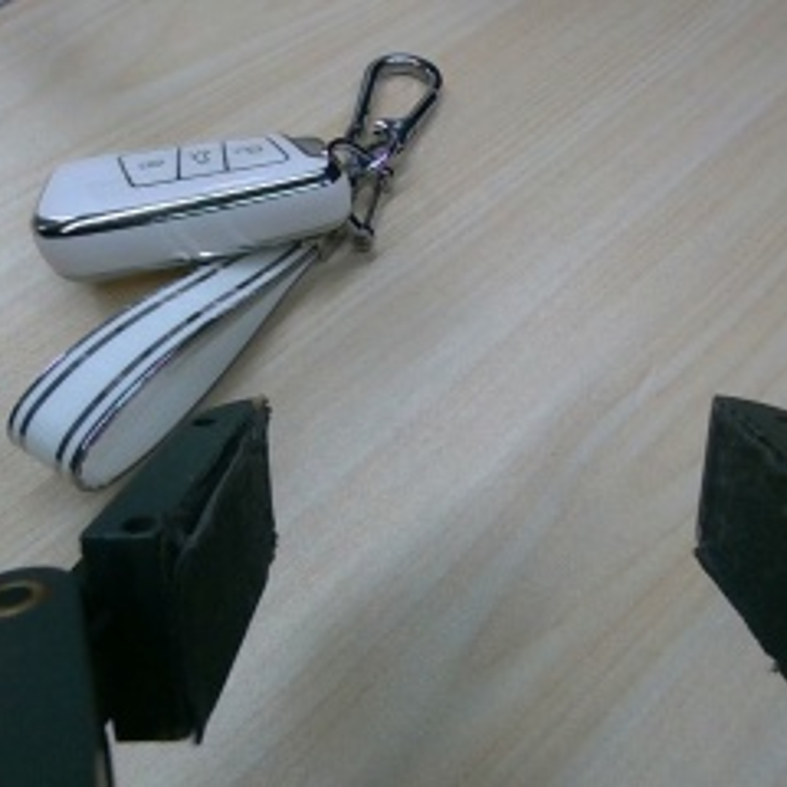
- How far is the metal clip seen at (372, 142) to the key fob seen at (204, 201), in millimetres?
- 56 mm
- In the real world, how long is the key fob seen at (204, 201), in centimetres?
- 6 cm
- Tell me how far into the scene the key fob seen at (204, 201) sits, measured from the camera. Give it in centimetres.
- 15 cm
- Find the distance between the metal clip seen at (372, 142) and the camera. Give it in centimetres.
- 19 cm
